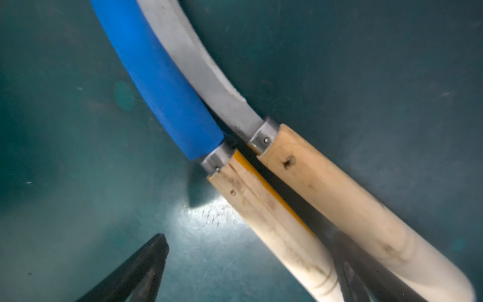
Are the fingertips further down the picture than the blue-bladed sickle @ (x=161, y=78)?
Yes.
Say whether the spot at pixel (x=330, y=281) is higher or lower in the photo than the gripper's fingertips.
The spot at pixel (x=330, y=281) is lower in the photo.
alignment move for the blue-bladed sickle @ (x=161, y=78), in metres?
Shift 0.035 m left and 0.081 m up.
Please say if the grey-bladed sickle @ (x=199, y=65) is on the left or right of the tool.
Left, no doubt.
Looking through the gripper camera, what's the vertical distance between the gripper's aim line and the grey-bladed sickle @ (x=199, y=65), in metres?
It's 0.085 m up.
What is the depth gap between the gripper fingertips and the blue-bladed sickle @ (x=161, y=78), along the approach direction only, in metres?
0.014 m or so.
